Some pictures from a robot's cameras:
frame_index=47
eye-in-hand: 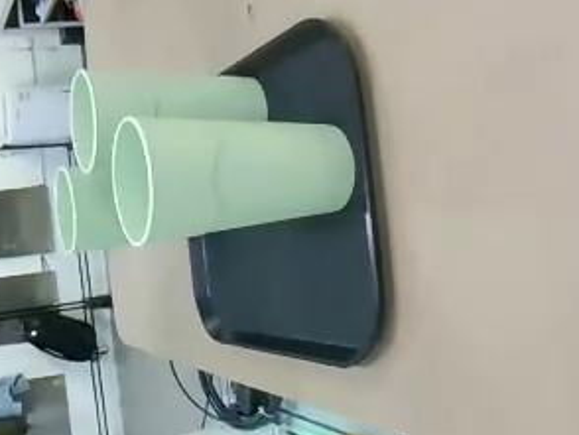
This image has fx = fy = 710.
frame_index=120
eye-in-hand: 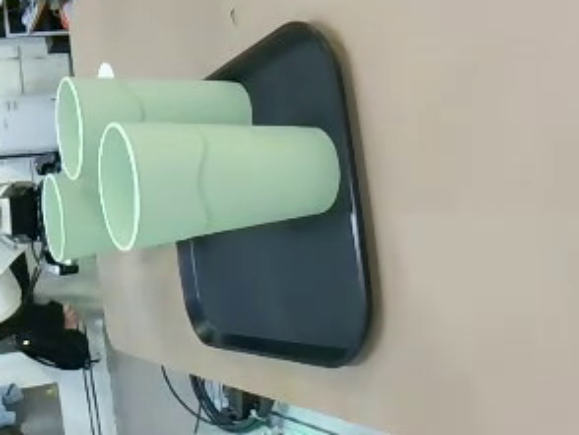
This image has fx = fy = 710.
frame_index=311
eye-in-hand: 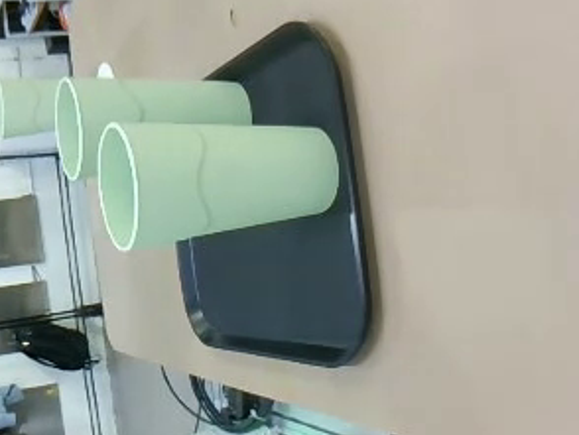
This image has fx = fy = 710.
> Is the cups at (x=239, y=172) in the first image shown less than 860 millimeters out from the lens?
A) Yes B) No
A
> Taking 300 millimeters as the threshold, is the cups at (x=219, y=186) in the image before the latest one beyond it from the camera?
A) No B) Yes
B
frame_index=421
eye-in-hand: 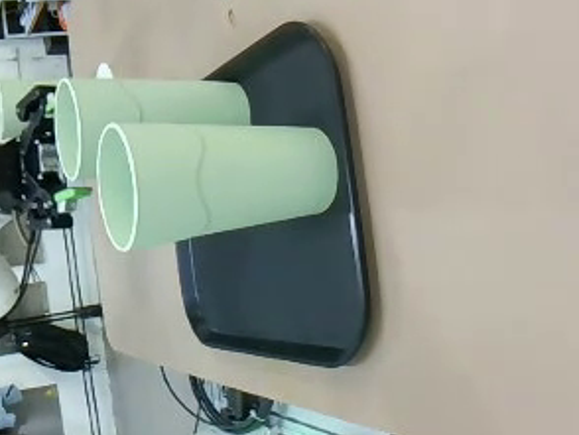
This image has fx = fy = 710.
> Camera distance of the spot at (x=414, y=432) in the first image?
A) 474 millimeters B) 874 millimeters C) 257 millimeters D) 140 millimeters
A
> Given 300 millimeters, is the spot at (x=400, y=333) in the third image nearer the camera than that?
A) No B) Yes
A
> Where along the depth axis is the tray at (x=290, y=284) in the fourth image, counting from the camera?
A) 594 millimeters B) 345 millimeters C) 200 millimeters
A
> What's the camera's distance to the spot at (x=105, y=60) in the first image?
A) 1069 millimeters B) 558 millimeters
A
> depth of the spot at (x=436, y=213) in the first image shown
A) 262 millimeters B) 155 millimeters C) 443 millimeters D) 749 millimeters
C
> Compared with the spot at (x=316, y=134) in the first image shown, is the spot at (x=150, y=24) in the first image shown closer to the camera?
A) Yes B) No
B
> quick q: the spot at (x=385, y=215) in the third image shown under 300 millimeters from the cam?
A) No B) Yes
A
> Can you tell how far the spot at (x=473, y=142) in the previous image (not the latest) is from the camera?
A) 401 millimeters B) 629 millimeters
A
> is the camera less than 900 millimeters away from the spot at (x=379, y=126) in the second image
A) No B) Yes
B
